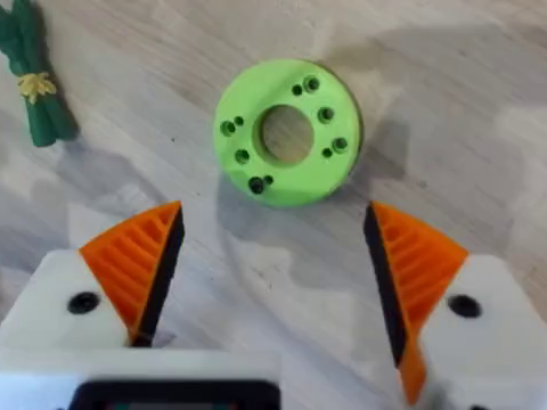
Euclidean the spot at pixel column 344, row 149–the bright-green disc @ column 285, row 130 (inches) ... 1.7
the spot at pixel column 247, row 275 or the spot at pixel column 344, row 149 nearer camera ... spot at pixel column 344, row 149
viewer distance to the spot at pixel column 207, row 70 (inches) ... 10.5
